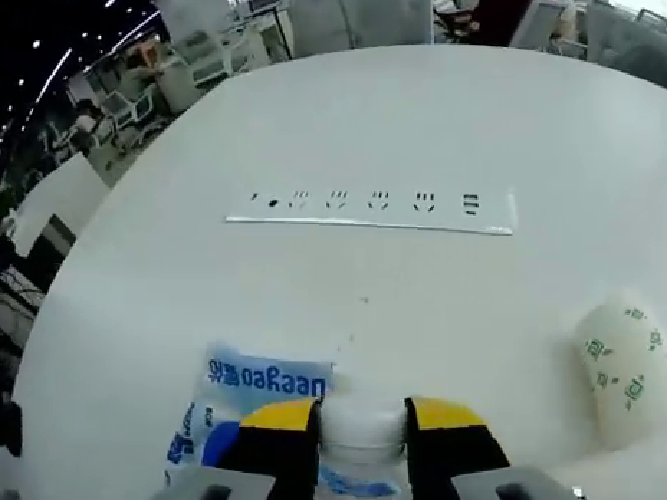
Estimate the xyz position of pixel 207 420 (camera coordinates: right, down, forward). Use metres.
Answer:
(-0.099, 0.128, 0.191)

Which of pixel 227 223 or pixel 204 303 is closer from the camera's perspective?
pixel 204 303

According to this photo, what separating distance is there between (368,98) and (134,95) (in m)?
4.017

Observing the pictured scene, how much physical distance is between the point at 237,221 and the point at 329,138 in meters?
0.173

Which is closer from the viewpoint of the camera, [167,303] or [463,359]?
[463,359]

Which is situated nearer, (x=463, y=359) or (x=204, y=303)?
(x=463, y=359)

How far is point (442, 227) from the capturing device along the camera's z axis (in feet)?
0.853

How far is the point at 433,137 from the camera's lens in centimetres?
35.0

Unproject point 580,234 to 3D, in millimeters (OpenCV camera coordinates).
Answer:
(228, -17, 213)

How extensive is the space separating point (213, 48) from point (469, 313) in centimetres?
328.0

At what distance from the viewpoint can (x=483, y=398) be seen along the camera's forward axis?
0.536 ft

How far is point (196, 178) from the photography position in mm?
444

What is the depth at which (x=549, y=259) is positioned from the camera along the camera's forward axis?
0.689 feet

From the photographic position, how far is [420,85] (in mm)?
460

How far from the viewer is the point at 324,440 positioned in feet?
0.302

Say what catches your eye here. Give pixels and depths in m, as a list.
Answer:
- white power strip (374, 211): 0.292 m

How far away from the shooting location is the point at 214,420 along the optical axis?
19.0 cm

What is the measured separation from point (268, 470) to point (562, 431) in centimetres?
19.2
